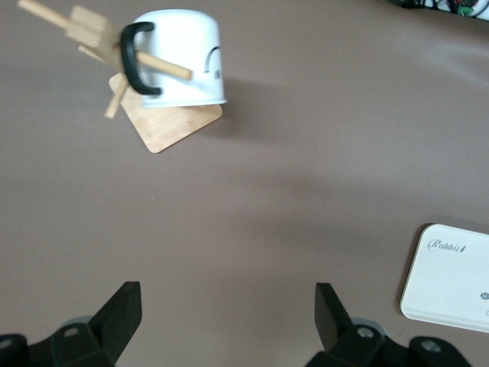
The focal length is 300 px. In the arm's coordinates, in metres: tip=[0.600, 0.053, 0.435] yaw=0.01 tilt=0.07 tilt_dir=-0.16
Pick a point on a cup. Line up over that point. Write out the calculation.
Cup: at (179, 36)
Going straight down, the gripper lands at: (228, 196)
Gap right in the image ≈ -0.038 m
Gap up in the image ≈ 0.187 m
Image right, in the arm's axes = (cos(yaw), sin(yaw)) = (cos(0.01), sin(0.01)) = (1.000, 0.010)
Image up, in the arm's axes = (-sin(yaw), cos(yaw)) = (-0.010, 1.000)
Move = gap right × image right + gap up × image up = -0.038 × (1.000, 0.010) + 0.187 × (-0.010, 1.000) = (-0.040, 0.187) m
New position = tip + move = (0.600, 0.053) + (-0.040, 0.187) = (0.560, 0.240) m
Distance to move = √((-0.040)² + 0.187²) = 0.191 m
Already lined up (within 0.02 m)? 0.191 ≥ 0.02, so no
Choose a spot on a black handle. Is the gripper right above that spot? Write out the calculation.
Black handle: at (127, 51)
Going straight down, the gripper lands at: (228, 196)
Gap right in the image ≈ -0.079 m
Gap up in the image ≈ 0.169 m
Image right, in the arm's axes = (cos(yaw), sin(yaw)) = (cos(0.01), sin(0.01)) = (1.000, 0.010)
Image up, in the arm's axes = (-sin(yaw), cos(yaw)) = (-0.010, 1.000)
Move = gap right × image right + gap up × image up = -0.079 × (1.000, 0.010) + 0.169 × (-0.010, 1.000) = (-0.081, 0.168) m
New position = tip + move = (0.600, 0.053) + (-0.081, 0.168) = (0.519, 0.221) m
Distance to move = √((-0.081)² + 0.168²) = 0.187 m
Lined up (within 0.02 m)? 0.187 ≥ 0.02, so no
